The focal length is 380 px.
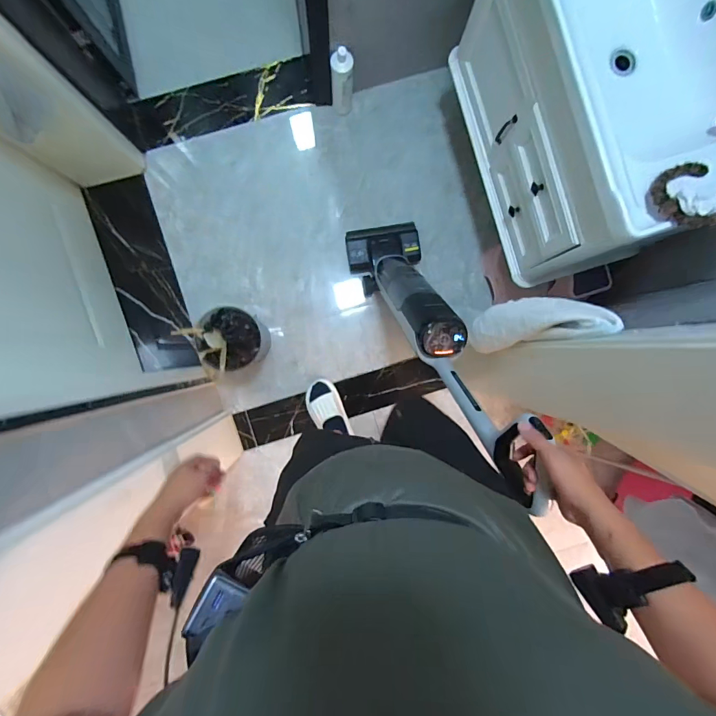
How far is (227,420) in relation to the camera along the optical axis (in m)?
1.43

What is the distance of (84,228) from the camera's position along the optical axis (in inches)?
52.68

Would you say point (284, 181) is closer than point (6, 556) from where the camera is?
No

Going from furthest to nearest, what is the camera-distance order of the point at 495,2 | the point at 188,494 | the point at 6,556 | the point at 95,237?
the point at 95,237
the point at 495,2
the point at 188,494
the point at 6,556

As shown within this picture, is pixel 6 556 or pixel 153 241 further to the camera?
pixel 153 241

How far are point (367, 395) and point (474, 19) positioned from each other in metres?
1.22

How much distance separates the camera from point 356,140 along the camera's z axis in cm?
147.7

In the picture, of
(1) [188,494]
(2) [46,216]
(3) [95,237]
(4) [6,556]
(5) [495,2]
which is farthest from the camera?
(3) [95,237]

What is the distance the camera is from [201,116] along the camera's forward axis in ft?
4.87

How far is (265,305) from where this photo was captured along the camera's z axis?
4.859 ft

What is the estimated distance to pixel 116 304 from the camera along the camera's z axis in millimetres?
1396

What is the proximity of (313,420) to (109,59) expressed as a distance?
147.3 cm

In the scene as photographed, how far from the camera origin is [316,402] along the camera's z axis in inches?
57.50

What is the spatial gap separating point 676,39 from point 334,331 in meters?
1.18

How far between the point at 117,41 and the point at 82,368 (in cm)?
119.4

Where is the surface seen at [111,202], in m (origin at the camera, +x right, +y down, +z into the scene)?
(-0.946, -0.594, 1.440)

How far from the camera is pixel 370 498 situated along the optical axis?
382 millimetres

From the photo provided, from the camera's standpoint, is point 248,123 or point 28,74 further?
point 248,123

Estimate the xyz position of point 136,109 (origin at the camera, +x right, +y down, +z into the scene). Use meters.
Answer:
(-0.868, -0.971, 1.472)

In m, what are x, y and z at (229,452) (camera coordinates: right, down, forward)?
(-0.487, 0.359, 1.425)

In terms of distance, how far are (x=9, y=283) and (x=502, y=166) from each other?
139.7cm

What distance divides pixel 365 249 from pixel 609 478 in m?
1.31

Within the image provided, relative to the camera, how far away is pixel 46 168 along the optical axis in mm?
1217
